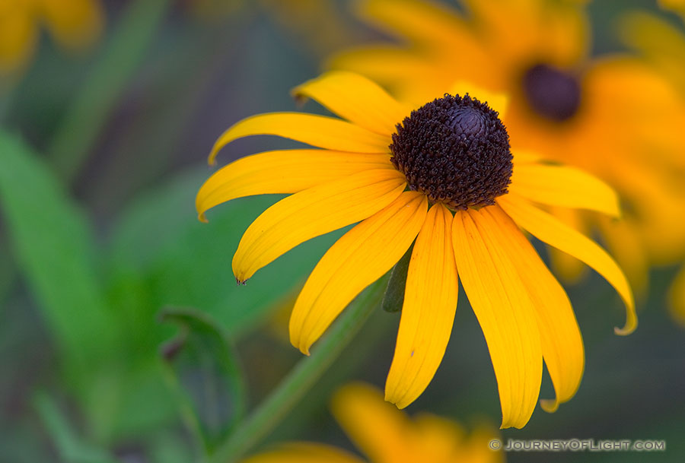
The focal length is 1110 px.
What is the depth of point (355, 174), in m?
0.138
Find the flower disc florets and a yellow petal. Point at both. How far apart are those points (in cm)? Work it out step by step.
Flower disc florets: pixel (454, 152), depth ≈ 14.0 cm
Yellow petal: pixel (501, 316), depth ≈ 13.0 cm
Offset across the image ≈ 2.0 cm
Depth offset = 14.0 − 13.0 = 1.0 cm
Total distance = √(offset across the image² + depth offset²) = √(2.0² + 1.0²) = 2.2 cm
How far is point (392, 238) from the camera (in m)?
0.132
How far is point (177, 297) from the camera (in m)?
0.171
